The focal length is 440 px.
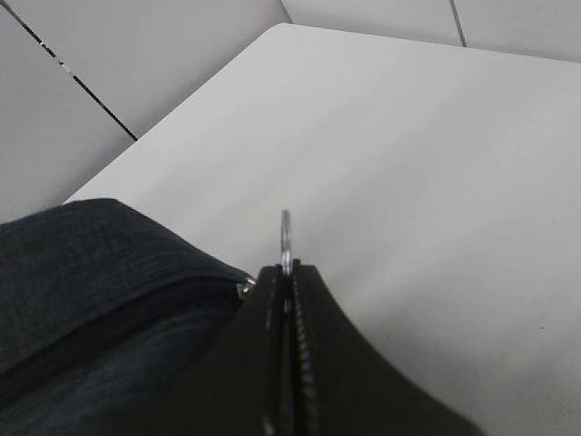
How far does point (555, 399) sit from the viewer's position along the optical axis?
0.696ft

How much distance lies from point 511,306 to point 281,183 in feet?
0.852

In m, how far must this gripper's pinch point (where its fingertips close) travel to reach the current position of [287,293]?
0.021

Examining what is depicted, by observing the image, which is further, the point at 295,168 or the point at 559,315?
the point at 295,168

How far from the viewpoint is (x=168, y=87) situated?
2.522 ft

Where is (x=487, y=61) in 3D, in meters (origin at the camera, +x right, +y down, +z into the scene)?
(0.184, -0.132, 0.422)

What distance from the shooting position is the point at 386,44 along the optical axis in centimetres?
54.7

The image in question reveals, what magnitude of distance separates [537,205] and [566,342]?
0.096 metres

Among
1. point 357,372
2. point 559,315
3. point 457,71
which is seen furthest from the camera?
point 457,71

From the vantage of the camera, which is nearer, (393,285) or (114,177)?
(393,285)

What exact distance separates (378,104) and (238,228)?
0.637 feet

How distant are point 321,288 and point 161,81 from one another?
0.730 meters

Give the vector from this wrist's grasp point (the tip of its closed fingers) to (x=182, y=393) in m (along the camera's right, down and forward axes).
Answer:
(-0.015, 0.002, -0.057)

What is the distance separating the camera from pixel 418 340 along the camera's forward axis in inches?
10.51

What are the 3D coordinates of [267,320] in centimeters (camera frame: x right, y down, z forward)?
(-0.5, 2.3, 8.7)

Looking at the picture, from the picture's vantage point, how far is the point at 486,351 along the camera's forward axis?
24.3cm

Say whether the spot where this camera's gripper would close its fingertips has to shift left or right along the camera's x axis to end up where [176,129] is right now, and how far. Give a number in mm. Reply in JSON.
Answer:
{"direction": "left", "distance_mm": 184}

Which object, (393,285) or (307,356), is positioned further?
(393,285)

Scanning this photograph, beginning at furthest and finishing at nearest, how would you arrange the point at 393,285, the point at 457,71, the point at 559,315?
the point at 457,71
the point at 393,285
the point at 559,315

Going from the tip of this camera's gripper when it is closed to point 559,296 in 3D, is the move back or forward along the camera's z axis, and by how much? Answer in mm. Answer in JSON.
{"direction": "forward", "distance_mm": 122}

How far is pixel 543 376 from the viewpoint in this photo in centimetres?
22.1

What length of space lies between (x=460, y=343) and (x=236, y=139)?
405 millimetres

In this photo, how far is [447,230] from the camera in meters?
0.313

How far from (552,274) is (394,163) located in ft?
0.548

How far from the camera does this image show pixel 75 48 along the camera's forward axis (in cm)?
67.5

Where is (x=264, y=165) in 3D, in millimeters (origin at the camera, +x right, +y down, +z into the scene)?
(-31, -40, 501)

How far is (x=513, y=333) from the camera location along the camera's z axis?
0.795ft
